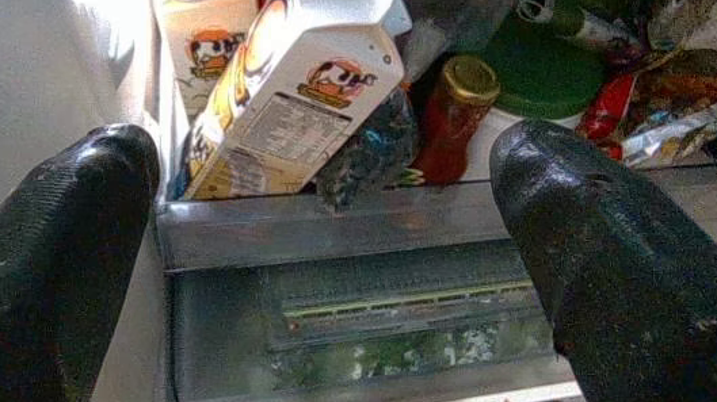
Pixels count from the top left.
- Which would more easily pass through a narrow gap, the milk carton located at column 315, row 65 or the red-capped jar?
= the red-capped jar
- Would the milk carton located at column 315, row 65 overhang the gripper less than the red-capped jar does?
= no
